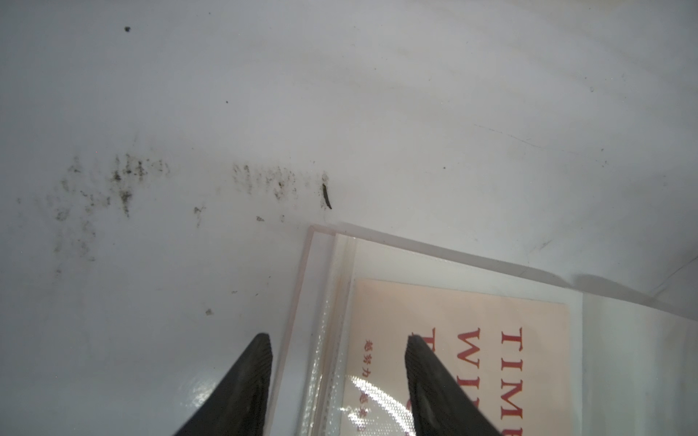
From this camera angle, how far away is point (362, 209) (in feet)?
0.480

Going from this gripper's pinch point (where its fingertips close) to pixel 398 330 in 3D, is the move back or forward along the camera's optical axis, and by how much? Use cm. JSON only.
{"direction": "forward", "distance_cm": 3.7}

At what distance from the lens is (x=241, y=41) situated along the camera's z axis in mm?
143

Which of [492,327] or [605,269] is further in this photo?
[605,269]

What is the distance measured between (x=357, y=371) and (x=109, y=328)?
0.117 m

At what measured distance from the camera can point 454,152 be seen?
0.550 feet

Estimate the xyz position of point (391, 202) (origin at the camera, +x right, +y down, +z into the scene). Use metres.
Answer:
(0.028, -0.006, 0.151)

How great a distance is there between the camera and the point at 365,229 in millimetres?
145

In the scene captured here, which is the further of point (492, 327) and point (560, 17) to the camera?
point (560, 17)

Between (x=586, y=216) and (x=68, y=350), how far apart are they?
32.3cm

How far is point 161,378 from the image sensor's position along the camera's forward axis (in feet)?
0.370

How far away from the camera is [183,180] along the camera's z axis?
12.6 cm

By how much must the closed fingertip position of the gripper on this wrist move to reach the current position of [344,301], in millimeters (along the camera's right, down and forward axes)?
(-1, -7, 34)

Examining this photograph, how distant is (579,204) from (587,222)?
0.014 m

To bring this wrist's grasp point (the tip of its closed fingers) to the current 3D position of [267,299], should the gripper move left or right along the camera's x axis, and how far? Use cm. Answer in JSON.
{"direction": "left", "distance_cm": 4.1}

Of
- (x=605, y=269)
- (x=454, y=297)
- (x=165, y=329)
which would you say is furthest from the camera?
(x=605, y=269)

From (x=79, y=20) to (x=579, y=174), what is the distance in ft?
1.100

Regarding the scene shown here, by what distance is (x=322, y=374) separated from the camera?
123 mm

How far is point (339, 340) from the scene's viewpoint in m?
0.126

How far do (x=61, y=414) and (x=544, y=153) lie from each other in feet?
1.019

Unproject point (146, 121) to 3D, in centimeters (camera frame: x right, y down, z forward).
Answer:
(-10.2, -4.4, 12.6)

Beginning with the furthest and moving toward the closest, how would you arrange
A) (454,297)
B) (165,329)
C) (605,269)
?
1. (605,269)
2. (454,297)
3. (165,329)

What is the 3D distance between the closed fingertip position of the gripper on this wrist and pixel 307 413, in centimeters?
5.2

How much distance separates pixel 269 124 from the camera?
0.460 ft

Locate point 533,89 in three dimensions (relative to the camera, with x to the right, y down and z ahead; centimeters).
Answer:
(15.1, -9.3, 19.6)

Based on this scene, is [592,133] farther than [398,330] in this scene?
Yes
